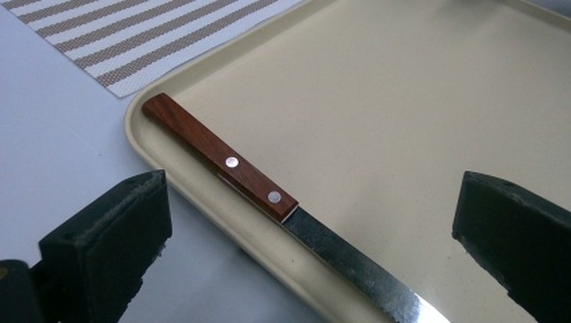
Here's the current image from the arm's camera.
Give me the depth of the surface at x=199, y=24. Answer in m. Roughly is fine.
0.23

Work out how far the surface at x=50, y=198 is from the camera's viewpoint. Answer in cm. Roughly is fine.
13

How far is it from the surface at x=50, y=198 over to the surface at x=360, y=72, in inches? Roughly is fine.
8

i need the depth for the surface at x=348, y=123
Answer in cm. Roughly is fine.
18

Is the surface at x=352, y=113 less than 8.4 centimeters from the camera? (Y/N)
N

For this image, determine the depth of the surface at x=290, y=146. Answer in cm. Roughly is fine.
17

